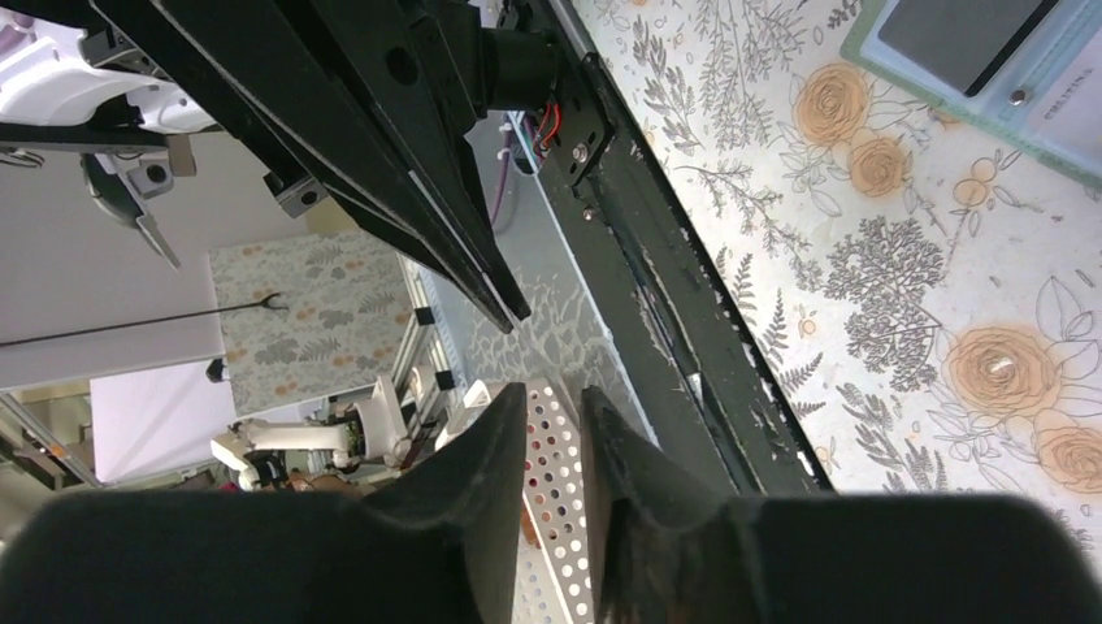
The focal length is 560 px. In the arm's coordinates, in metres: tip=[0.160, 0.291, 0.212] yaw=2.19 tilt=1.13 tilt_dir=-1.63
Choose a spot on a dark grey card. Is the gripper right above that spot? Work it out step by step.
Dark grey card: pixel (958, 35)
Going straight down, the gripper lands at: (943, 293)
Gap right in the picture ≈ -0.010 m (as if seen from straight overhead; perspective puts the point's pixel right of the landing spot)
Gap up in the picture ≈ 0.107 m
Picture right, in the arm's axes = (cos(yaw), sin(yaw)) = (cos(2.19), sin(2.19)) = (-0.580, 0.814)
Picture up, in the arm's axes = (-sin(yaw), cos(yaw)) = (-0.814, -0.580)
Move = gap right × picture right + gap up × picture up = -0.010 × (-0.580, 0.814) + 0.107 × (-0.814, -0.580) = (-0.081, -0.070) m
Target = tip + move = (0.160, 0.291) + (-0.081, -0.070) = (0.079, 0.221) m
Distance to move = √((-0.081)² + (-0.070)²) = 0.107 m
Lined up (within 0.02 m)? 0.107 ≥ 0.02, so no
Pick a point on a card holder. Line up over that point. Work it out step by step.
Card holder: pixel (1035, 104)
Going straight down, the gripper lands at: (943, 293)
Gap right in the picture ≈ 0.023 m
Gap up in the picture ≈ 0.077 m
Picture right, in the arm's axes = (cos(yaw), sin(yaw)) = (cos(2.19), sin(2.19)) = (-0.580, 0.814)
Picture up, in the arm's axes = (-sin(yaw), cos(yaw)) = (-0.814, -0.580)
Move = gap right × picture right + gap up × picture up = 0.023 × (-0.580, 0.814) + 0.077 × (-0.814, -0.580) = (-0.076, -0.026) m
Target = tip + move = (0.160, 0.291) + (-0.076, -0.026) = (0.084, 0.265) m
Distance to move = √((-0.076)² + (-0.026)²) = 0.080 m
Lined up already (within 0.02 m)? 0.080 ≥ 0.02, so no
